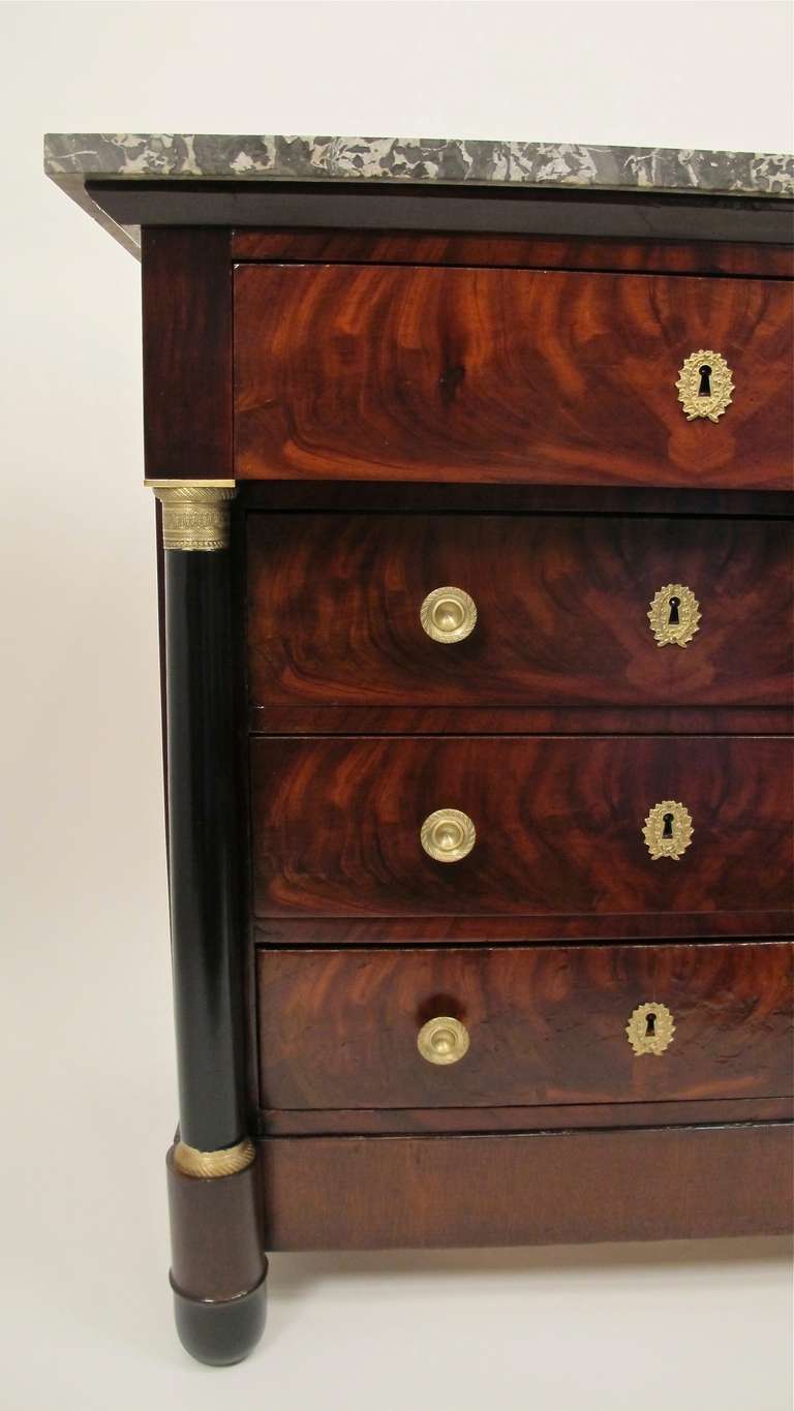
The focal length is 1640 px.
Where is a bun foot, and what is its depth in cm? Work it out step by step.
Position in the image: (220, 1326)
Edges: (178, 1332), (264, 1318)
Span in the image = sqrt((264 - 178)^2 + (1332 - 1318)^2) = 87 px
Real span: about 6.6 cm
Distance = focal length * real span / span in the image = 1640 * 6.6 / 87 = 124.4 cm
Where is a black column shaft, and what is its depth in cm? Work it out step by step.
Position in the image: (204, 850)
Edges: (194, 553), (212, 1151)
Span in the image = sqrt((212 - 194)^2 + (1151 - 553)^2) = 598 px
Real span: about 43.6 cm
Distance = focal length * real span / span in the image = 1640 * 43.6 / 598 = 119.6 cm
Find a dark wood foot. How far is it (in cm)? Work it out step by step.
Position in the image: (217, 1252)
Edges: (212, 1153), (223, 1365)
Span in the image = sqrt((223 - 212)^2 + (1365 - 1153)^2) = 212 px
Real span: about 16.0 cm
Distance = focal length * real span / span in the image = 1640 * 16.0 / 212 = 123.8 cm
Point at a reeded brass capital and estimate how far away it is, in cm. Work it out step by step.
Position in the image: (194, 513)
Edges: (147, 480), (227, 538)
Span in the image = sqrt((227 - 147)^2 + (538 - 480)^2) = 99 px
Real span: about 7.0 cm
Distance = focal length * real span / span in the image = 1640 * 7.0 / 99 = 116.0 cm
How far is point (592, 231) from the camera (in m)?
1.143
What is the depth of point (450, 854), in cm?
122.2
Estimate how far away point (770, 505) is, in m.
1.224
